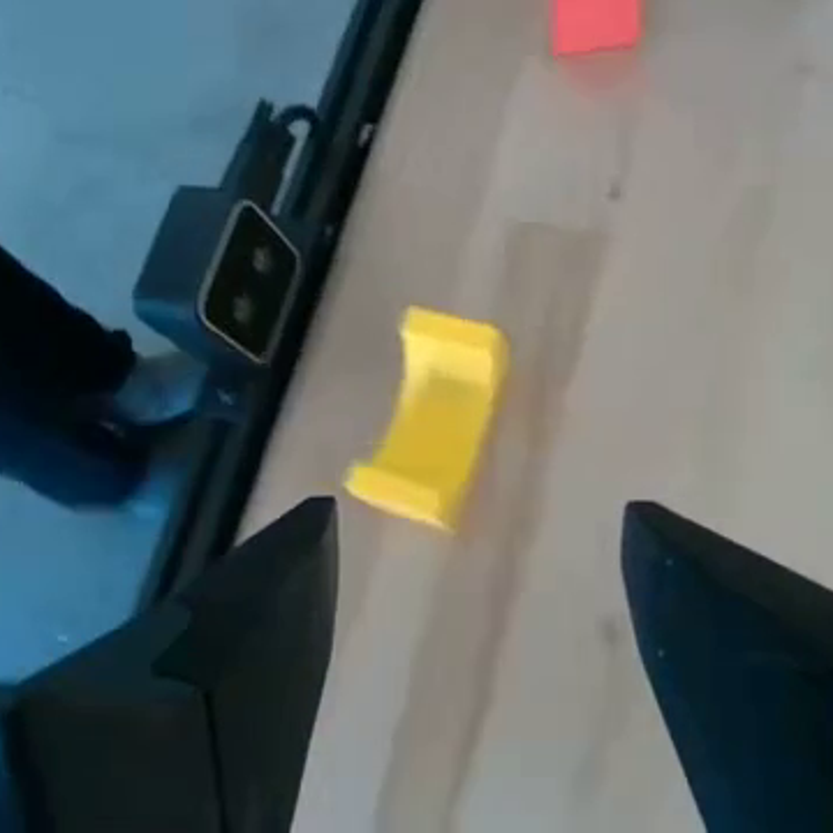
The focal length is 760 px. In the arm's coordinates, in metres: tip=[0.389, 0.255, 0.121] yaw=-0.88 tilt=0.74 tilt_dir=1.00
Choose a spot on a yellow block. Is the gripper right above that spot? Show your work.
Yellow block: pixel (413, 482)
Going straight down, the gripper lands at: (552, 615)
Gap right in the image ≈ -0.035 m
Gap up in the image ≈ 0.034 m
Image right, in the arm's axes = (cos(yaw), sin(yaw)) = (cos(-0.88), sin(-0.88)) = (0.637, -0.771)
Image up, in the arm's axes = (-sin(yaw), cos(yaw)) = (0.771, 0.637)
Move = gap right × image right + gap up × image up = -0.035 × (0.637, -0.771) + 0.034 × (0.771, 0.637) = (0.004, 0.049) m
Target = tip + move = (0.389, 0.255) + (0.004, 0.049) = (0.393, 0.304) m
Distance to move = √(0.004² + 0.049²) = 0.049 m
Lined up (within 0.02 m)? 0.049 ≥ 0.02, so no
